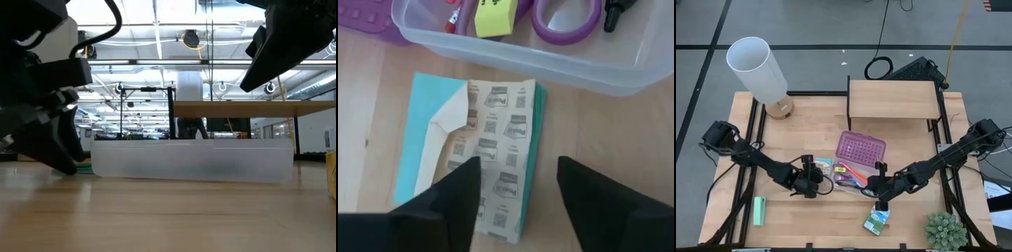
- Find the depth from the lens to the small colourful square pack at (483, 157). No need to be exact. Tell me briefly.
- Maybe 0.11 metres.
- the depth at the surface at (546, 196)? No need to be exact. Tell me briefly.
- Estimated at 0.10 metres.
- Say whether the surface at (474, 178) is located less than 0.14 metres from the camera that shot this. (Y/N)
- Y
